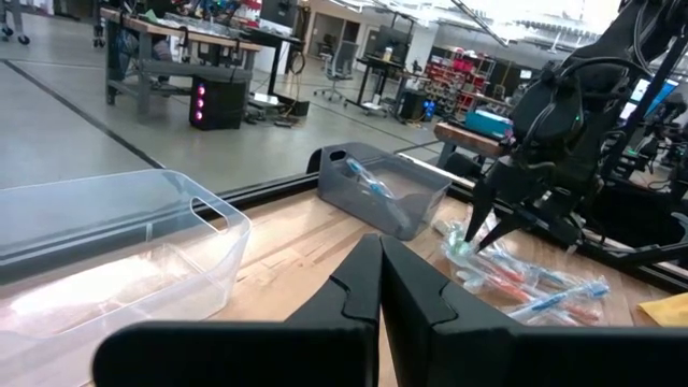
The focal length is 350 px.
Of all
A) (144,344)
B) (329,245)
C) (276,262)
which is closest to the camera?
(144,344)

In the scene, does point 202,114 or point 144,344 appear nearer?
point 144,344

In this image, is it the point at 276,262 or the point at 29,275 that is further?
the point at 276,262

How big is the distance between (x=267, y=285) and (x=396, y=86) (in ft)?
17.669

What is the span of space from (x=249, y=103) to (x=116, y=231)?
4108 mm

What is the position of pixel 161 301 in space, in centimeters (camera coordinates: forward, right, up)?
(25.1, -13.4, -7.6)

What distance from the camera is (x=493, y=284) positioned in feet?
1.443

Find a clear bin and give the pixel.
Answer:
[118, 237]

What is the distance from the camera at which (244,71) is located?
362.3cm

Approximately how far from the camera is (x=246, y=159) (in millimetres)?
3066

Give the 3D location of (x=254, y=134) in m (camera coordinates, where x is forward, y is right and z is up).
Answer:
(3.757, -0.992, 0.663)

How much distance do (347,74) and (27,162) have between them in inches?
157.90

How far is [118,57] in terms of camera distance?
3.387 meters

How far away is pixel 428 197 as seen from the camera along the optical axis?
1.638 feet

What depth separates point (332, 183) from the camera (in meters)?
0.558

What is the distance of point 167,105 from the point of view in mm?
3795

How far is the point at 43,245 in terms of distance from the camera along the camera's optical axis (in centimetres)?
30.1

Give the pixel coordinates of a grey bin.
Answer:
[387, 194]

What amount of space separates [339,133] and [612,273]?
4.089 metres
